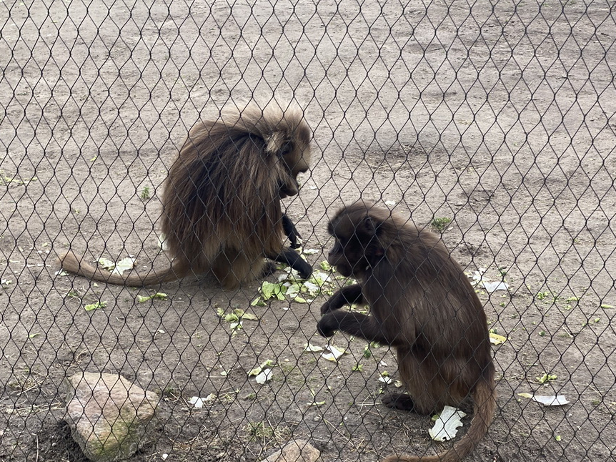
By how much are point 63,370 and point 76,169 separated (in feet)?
10.7

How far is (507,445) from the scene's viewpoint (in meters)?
4.25

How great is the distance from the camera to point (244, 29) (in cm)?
1105

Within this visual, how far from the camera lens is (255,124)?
5.59 m

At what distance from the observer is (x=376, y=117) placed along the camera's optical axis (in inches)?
340

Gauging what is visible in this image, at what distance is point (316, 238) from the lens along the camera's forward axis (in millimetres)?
6347

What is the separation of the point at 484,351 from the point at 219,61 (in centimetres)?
674

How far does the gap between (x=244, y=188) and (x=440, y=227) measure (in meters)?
1.87

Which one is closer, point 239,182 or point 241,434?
point 241,434

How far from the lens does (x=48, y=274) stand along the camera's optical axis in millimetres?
5888

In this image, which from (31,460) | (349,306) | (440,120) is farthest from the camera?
(440,120)

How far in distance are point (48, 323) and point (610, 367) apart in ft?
12.0

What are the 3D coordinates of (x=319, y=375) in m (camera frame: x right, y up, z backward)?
(0.07, -0.91, -4.90)

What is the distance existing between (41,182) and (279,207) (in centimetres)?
270

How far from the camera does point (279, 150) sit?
18.5ft

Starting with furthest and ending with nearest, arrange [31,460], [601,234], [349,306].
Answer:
[601,234] → [349,306] → [31,460]

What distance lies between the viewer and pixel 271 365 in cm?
495

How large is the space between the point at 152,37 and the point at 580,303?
7.46m

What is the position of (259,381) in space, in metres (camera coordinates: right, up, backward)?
(-0.30, -0.93, -4.80)

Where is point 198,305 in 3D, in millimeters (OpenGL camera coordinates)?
(-801, -545, -5711)

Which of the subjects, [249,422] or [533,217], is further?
[533,217]

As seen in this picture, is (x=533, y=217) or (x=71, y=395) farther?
(x=533, y=217)

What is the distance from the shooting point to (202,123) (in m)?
5.76
